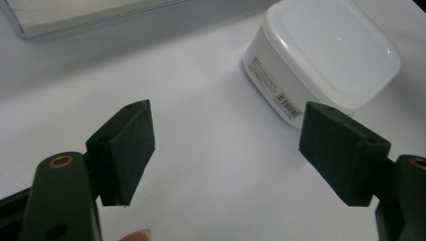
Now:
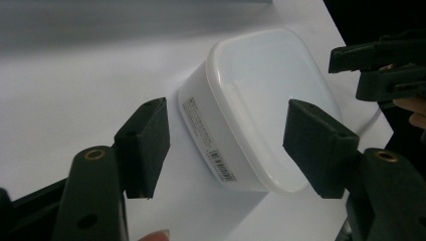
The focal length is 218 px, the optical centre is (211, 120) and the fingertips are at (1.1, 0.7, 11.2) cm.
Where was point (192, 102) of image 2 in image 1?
[256, 60]
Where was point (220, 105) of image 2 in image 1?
[280, 52]
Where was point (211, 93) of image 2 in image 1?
[271, 46]
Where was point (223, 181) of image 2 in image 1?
[291, 118]
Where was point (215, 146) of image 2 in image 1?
[280, 89]
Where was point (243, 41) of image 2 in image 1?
[290, 3]
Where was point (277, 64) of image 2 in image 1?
[324, 15]
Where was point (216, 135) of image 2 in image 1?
[280, 79]
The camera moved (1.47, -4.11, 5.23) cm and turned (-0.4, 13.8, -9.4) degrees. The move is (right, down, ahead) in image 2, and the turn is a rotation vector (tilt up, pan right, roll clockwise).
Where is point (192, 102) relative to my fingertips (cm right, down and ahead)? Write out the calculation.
Match in image 1: (256, 60)
Lens distortion: small
With the camera's turn undone = (256, 60) rotated by (0.4, -13.8, 9.4) degrees = (212, 64)
Parallax in y = 64 - 102 = -38 px
Pixels from centre = 64 - 120 = -56 px
Depth = (focal length * move down - pixels from centre * move ahead) / parallax = (218 * (-4.11) - (-56) * 5.23) / (-38) = (-895.98 - (-292.88)) / (-38) = -603.1 / (-38) = 15.9 cm
Right of the camera = (x - centre x) * depth / focal length = (192 - 211) * 15.9 / 218 = -1.4 cm
Down from the camera = (y - centre y) * depth / focal length = (102 - 120) * 15.9 / 218 = -1.3 cm
From the fingertips = (right, down, depth) - fingertips = (-1.4, -1.3, 15.9) - (1.1, 0.7, 11.2) = (-2.5, -2.0, 4.7) cm
If I closed now, would that point be between the fingertips? no
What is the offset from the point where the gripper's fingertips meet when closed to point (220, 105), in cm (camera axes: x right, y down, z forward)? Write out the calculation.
Match in image 1: (280, 52)
Lens distortion: small
With the camera's turn undone = (280, 52) rotated by (0.4, -13.8, 9.4) degrees = (235, 61)
Parallax in y = 61 - 105 = -44 px
Pixels from centre = 61 - 120 = -59 px
Depth = (focal length * move down - pixels from centre * move ahead) / parallax = (218 * (-4.11) - (-59) * 5.23) / (-44) = (-895.98 - (-308.57)) / (-44) = -587.41 / (-44) = 13.4 cm
Right of the camera = (x - centre x) * depth / focal length = (220 - 211) * 13.4 / 218 = 0.6 cm
Down from the camera = (y - centre y) * depth / focal length = (105 - 120) * 13.4 / 218 = -0.9 cm
From the fingertips = (right, down, depth) - fingertips = (0.6, -0.9, 13.4) - (1.1, 0.7, 11.2) = (-0.5, -1.6, 2.2) cm
If I closed now, would that point be between the fingertips? no
